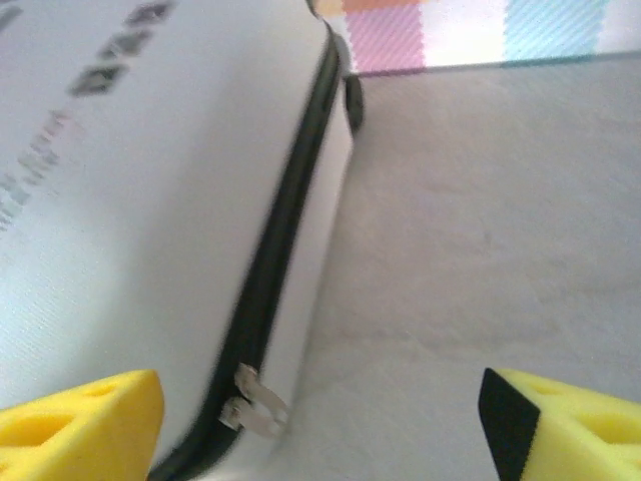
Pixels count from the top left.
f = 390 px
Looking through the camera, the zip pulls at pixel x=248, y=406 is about 7.9in away.
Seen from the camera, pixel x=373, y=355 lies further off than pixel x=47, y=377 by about 6.7in.
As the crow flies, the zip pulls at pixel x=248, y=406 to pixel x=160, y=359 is 2.4in.
